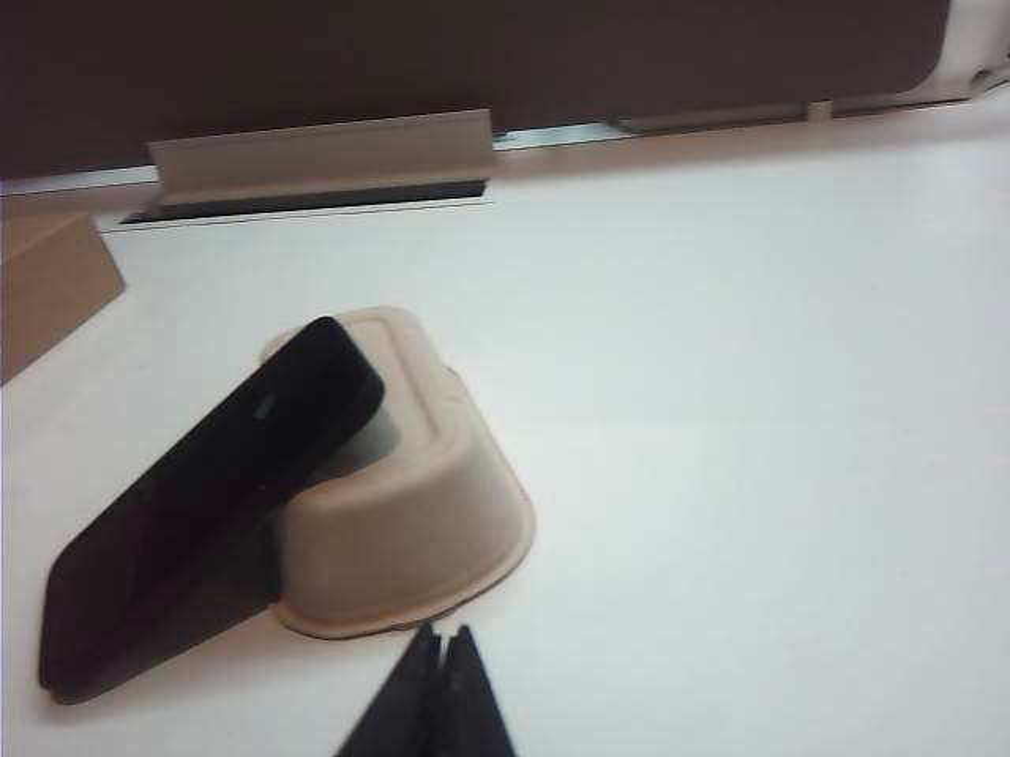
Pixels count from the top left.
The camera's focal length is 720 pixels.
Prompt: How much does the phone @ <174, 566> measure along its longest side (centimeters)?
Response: 16.2 cm.

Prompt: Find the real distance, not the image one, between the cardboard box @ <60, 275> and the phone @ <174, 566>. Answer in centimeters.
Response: 36.2 cm.

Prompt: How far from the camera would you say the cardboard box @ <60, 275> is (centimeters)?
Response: 52.1 cm.

